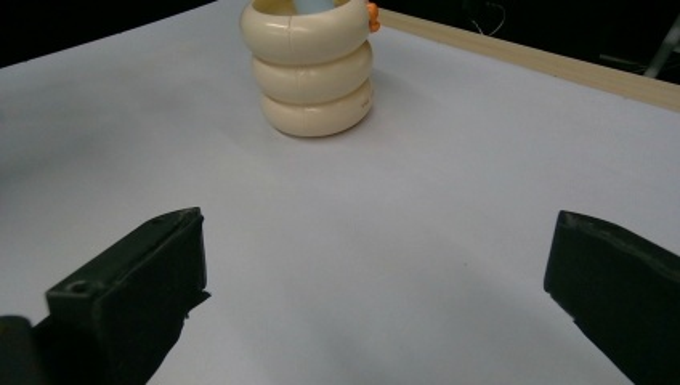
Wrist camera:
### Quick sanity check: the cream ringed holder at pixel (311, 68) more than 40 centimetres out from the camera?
No

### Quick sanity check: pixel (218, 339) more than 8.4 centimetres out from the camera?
Yes

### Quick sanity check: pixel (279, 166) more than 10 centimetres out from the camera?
Yes

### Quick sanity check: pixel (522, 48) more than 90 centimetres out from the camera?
No

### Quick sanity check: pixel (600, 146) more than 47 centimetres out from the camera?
No

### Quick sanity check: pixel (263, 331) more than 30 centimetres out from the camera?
No

